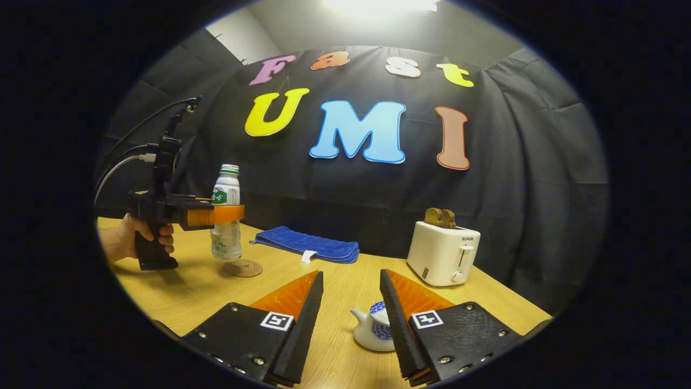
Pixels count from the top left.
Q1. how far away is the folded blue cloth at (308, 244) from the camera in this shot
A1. 523 millimeters.

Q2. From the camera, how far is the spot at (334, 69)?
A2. 687 millimeters.

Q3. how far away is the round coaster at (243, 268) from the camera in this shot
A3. 305 millimeters.

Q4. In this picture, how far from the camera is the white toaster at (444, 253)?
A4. 310 millimeters.

